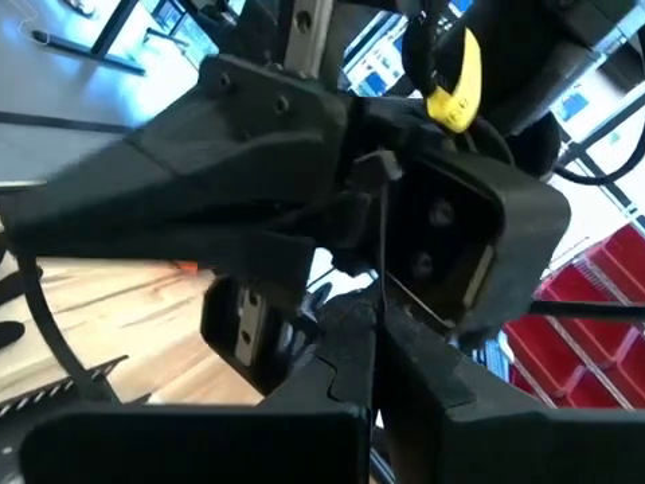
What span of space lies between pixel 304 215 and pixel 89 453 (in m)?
0.110

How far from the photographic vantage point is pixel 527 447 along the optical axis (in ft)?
0.123

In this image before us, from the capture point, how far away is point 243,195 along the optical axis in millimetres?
126

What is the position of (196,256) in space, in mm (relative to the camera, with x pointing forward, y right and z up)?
(129, -37, -4)

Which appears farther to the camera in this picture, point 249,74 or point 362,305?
point 249,74

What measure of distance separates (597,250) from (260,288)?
3.511m

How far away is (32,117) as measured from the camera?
2.119 meters

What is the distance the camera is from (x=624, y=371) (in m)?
2.892

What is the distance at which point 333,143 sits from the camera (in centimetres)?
13.2

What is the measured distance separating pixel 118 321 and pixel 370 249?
1.510ft

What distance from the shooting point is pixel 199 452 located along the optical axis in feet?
0.117

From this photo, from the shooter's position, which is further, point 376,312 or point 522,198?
point 522,198

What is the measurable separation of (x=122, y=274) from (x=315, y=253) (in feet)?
1.641

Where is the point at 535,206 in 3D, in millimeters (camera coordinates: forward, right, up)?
(130, 64, 11)

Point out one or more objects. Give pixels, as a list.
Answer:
- thin dark strip [382,242]

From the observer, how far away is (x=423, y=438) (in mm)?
65

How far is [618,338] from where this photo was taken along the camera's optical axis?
2948 mm

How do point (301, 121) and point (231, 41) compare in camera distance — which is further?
point (231, 41)
